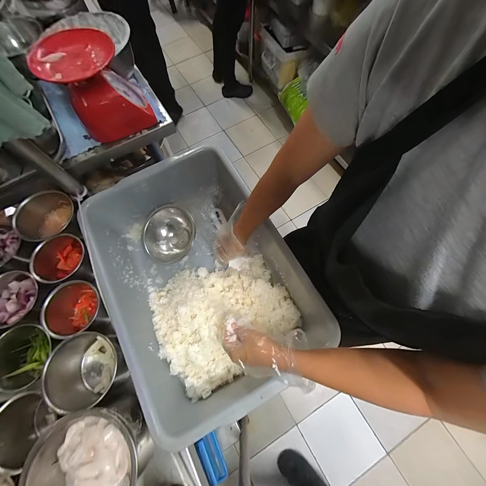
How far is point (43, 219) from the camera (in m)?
0.508
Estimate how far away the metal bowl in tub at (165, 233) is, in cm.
64.3
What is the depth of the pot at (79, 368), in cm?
44.0
